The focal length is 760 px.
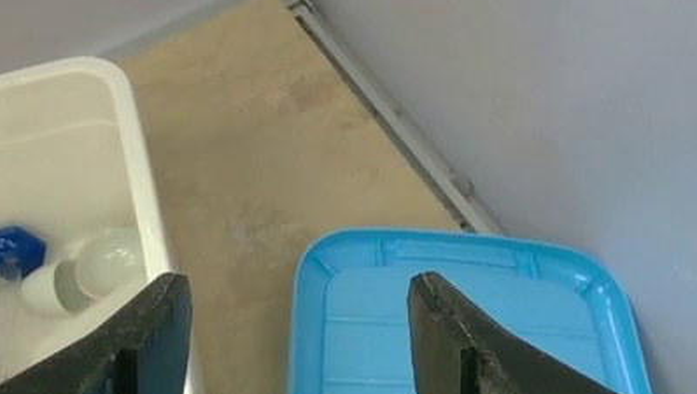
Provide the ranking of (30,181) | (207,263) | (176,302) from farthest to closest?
1. (207,263)
2. (30,181)
3. (176,302)

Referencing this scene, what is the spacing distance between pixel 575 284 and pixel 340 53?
1.073 ft

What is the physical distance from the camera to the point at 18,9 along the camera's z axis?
2.275ft

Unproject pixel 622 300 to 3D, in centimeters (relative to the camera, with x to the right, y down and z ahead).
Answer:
(18.8, 7.1, 53.0)

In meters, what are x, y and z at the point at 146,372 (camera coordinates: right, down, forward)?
(-0.028, 0.025, 0.104)

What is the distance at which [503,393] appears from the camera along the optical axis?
0.09m

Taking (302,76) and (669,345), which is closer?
(669,345)

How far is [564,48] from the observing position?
1.522 ft

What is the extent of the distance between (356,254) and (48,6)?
0.41m

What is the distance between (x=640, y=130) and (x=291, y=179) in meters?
0.30

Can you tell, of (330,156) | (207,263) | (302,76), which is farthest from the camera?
(302,76)

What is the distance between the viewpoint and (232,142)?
68.0 centimetres

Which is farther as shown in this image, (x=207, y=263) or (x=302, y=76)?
(x=302, y=76)

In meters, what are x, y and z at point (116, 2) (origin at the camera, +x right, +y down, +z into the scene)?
(-0.233, -0.194, 0.746)

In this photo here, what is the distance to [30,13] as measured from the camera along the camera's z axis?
70.3 centimetres

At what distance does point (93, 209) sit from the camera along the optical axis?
1.943ft

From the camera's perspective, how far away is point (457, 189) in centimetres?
66.1

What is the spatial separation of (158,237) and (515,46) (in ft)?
0.87

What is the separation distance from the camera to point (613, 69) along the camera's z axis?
1.416 feet

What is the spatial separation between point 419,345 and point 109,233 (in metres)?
0.51

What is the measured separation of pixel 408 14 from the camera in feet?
2.07

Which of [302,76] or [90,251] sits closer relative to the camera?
[90,251]

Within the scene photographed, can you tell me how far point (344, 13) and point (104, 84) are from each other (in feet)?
1.07
